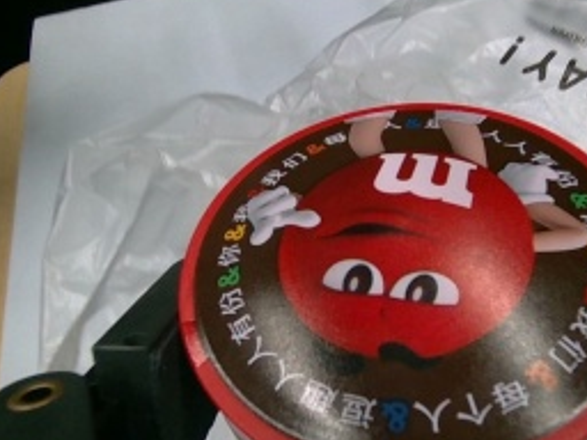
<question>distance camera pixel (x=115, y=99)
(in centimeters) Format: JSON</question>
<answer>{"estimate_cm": 30.9}</answer>
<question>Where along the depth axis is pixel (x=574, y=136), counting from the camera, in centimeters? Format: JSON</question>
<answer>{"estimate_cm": 20.7}</answer>
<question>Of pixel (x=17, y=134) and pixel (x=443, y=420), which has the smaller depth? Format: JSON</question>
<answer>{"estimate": "pixel (x=443, y=420)"}</answer>
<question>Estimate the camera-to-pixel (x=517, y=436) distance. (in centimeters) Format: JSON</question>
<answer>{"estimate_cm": 4.2}</answer>
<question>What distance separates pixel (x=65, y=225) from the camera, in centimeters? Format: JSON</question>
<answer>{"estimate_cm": 25.6}</answer>
